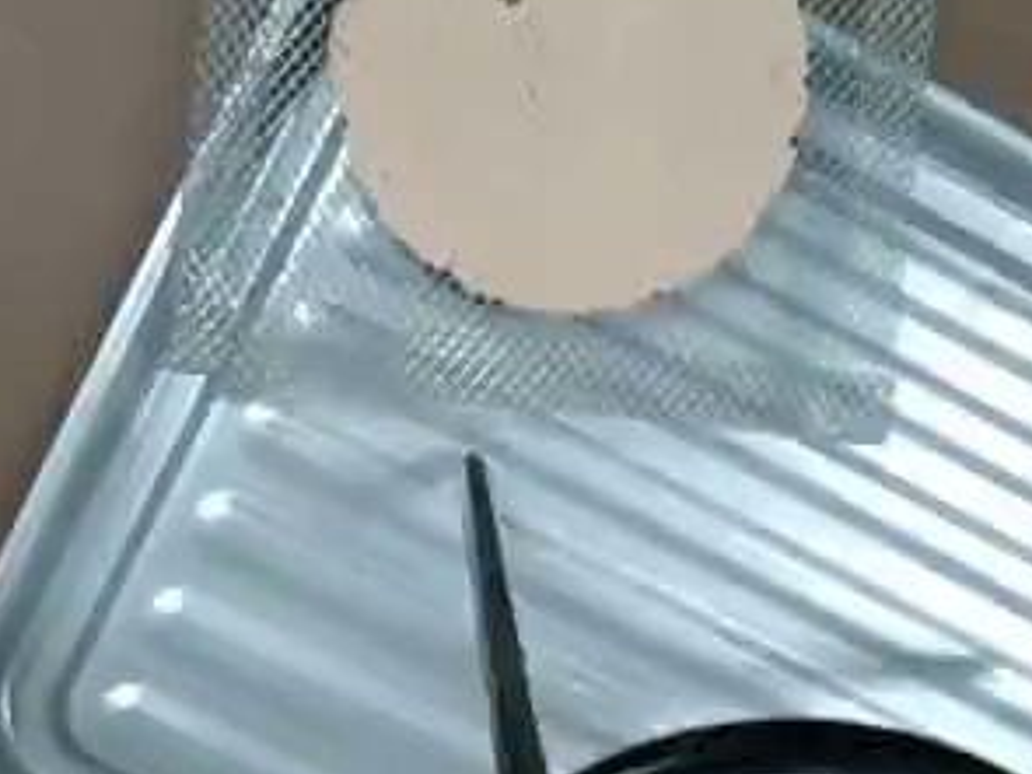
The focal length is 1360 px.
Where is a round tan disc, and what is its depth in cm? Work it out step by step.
Location: (571, 47)
Edges: (334, 70), (802, 70)
Apparent size = 802 - 334 = 468 px
Real size: about 8.3 cm
Depth = focal length * real size / apparent size = 1360 * 8.3 / 468 = 24.1 cm
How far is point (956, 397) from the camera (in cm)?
25.7
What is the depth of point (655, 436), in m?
0.253
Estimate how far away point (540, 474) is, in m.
0.252
